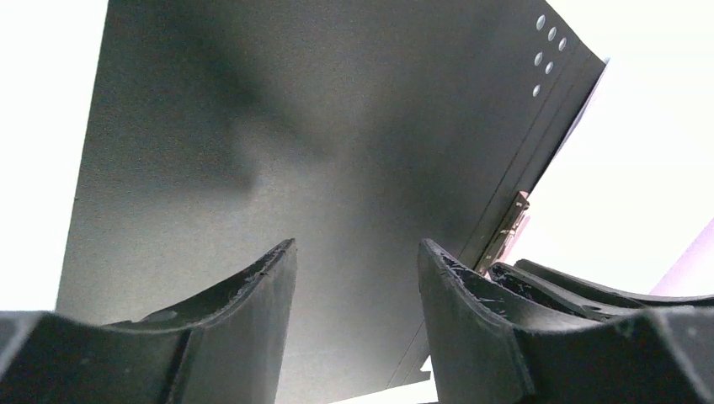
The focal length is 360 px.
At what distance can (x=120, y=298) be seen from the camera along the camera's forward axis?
0.507 feet

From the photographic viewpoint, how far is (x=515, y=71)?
0.211m

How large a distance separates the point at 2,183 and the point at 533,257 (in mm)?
360

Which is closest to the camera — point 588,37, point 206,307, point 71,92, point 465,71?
point 206,307

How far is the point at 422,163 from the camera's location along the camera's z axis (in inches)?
8.20

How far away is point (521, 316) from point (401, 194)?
14.3 cm

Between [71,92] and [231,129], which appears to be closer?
[71,92]

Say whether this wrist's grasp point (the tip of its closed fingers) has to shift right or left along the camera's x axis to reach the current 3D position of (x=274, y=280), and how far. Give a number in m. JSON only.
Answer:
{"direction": "left", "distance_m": 0.023}

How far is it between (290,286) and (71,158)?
8.6cm

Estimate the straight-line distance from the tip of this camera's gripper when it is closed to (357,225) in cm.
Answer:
5.7

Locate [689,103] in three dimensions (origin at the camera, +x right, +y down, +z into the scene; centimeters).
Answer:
(32.6, -9.8, 35.5)

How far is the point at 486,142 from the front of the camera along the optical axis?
227mm

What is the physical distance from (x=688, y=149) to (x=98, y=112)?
0.548 meters

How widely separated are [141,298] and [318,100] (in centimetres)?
11.8

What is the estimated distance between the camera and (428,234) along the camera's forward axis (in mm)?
242

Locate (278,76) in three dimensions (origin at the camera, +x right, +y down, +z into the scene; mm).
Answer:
(-33, -51, 145)

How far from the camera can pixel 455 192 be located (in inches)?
9.28

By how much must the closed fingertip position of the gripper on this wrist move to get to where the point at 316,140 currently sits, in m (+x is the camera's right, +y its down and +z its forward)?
(-0.018, -0.047, 0.018)

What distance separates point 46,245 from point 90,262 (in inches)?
0.61

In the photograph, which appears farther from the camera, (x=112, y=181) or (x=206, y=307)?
(x=112, y=181)

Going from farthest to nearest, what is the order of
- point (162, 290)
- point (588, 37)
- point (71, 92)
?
point (588, 37), point (162, 290), point (71, 92)

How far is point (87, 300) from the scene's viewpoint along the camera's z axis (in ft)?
0.485

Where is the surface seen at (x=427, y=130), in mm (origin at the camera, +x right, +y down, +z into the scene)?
(37, -39, 198)

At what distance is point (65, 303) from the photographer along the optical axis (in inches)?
5.65

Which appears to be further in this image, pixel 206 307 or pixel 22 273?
pixel 22 273

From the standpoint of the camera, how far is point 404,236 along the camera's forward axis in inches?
9.09

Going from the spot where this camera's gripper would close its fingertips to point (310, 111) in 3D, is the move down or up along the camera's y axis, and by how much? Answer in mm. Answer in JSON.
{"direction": "up", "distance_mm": 59}
